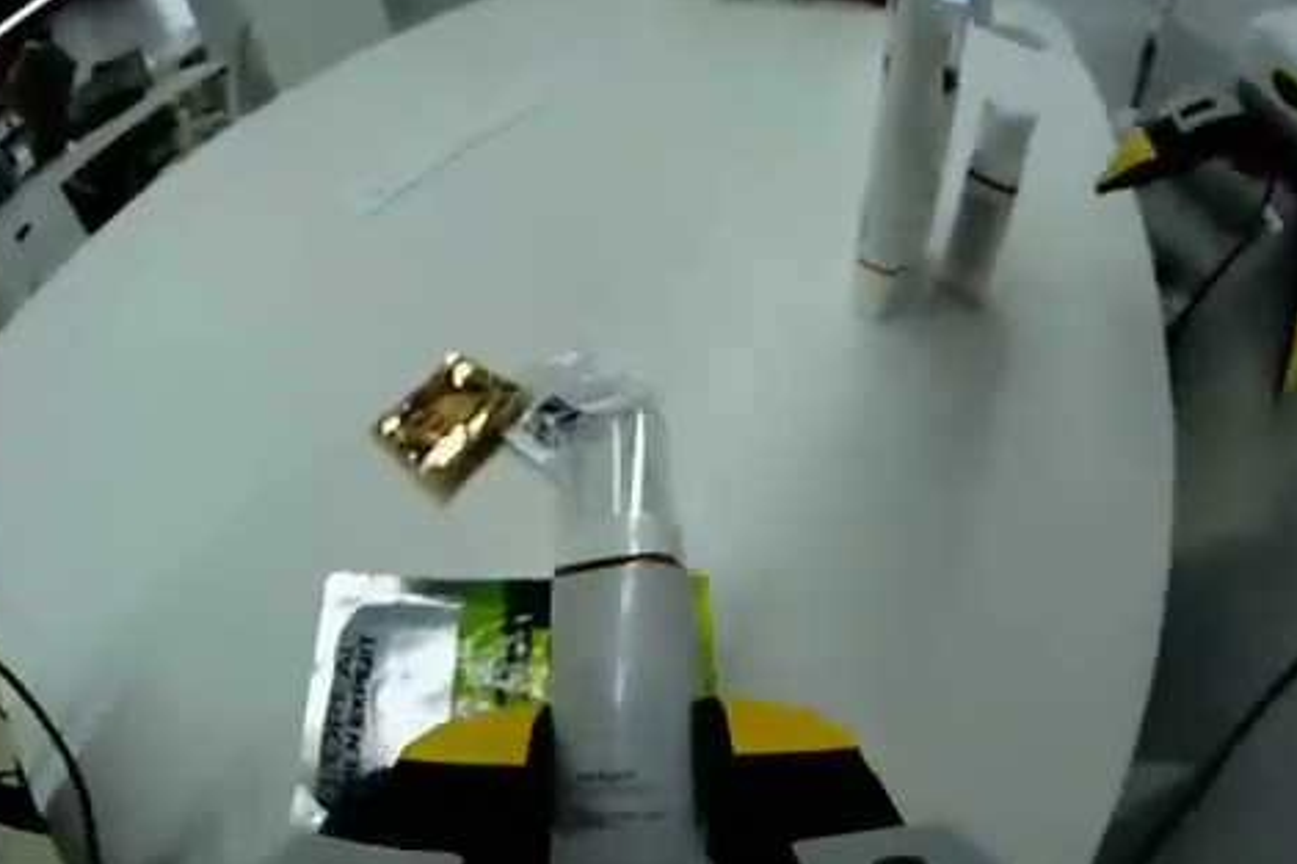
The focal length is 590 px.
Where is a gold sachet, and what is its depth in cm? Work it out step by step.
Position in the image: (445, 429)
Opposite edges: (407, 465), (494, 377)
Apparent size = sqrt((494 - 407)^2 + (465 - 377)^2) = 124 px
True size ≈ 6.3 cm
Distance from the camera = focal length * true size / apparent size = 590 * 6.3 / 124 = 30.0 cm
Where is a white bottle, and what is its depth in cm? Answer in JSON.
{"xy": [1003, 133], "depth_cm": 19.8}
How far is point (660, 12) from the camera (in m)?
0.732
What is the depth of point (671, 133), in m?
0.440
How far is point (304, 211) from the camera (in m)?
0.466
